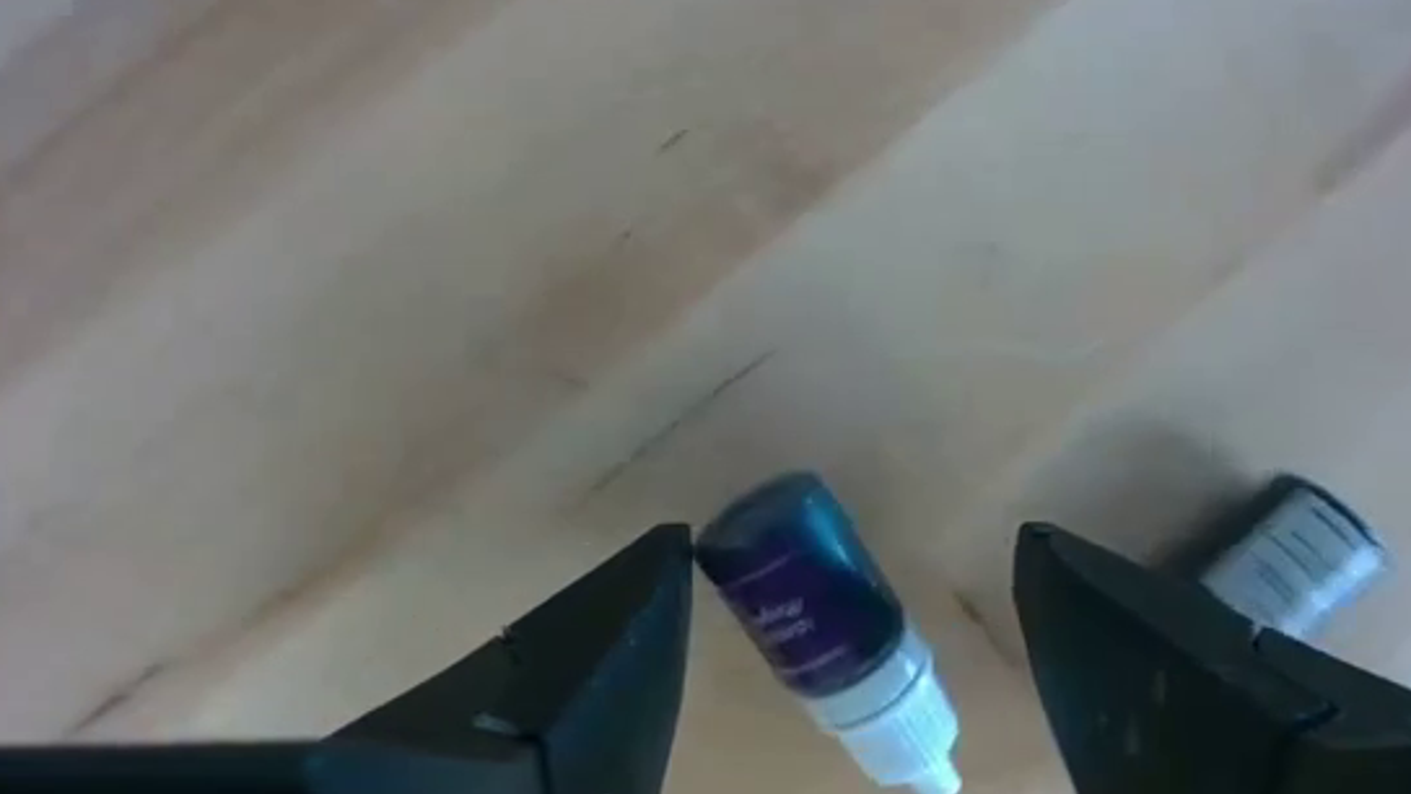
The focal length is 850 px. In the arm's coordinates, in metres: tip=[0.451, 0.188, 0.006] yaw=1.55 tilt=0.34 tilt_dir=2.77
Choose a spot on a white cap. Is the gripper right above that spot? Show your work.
White cap: at (890, 720)
Spot straight below the gripper: (874, 571)
Offset right in the image ≈ -0.001 m
Offset up in the image ≈ -0.014 m
Image right, in the arm's axes = (cos(yaw), sin(yaw)) = (cos(1.55), sin(1.55)) = (0.021, 1.000)
Image up, in the arm's axes = (-sin(yaw), cos(yaw)) = (-1.000, 0.021)
Move = offset right * image right + offset up * image up = -0.001 * (0.021, 1.000) + (-0.014) * (-1.000, 0.021) = (0.014, -0.001) m
Goal = tip + move = (0.451, 0.188) + (0.014, -0.001) = (0.465, 0.187) m
Length of the move = sqrt(0.014^2 + (-0.001)^2) = 0.014 m
Lined up (within 0.02 m)? 0.014 < 0.02, so yes
